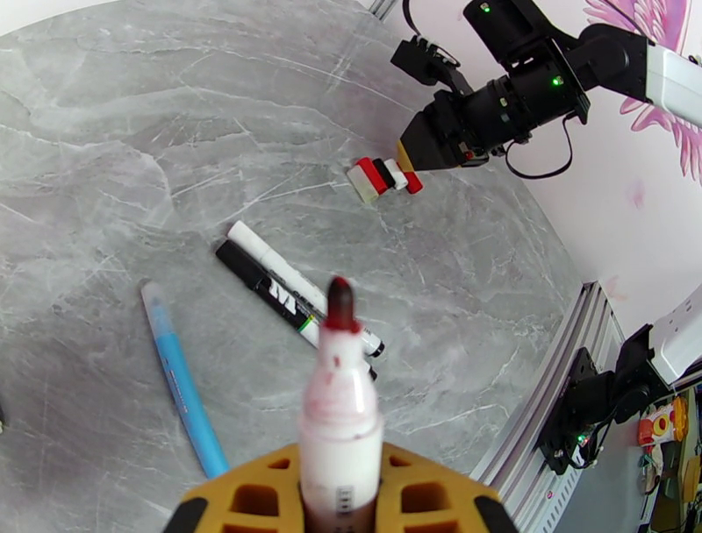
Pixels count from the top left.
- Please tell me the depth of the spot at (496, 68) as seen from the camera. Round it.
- 56 centimetres
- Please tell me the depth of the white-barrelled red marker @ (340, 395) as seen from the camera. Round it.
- 6 centimetres
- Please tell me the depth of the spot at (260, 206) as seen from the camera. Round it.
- 29 centimetres
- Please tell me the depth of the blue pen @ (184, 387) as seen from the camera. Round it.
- 20 centimetres
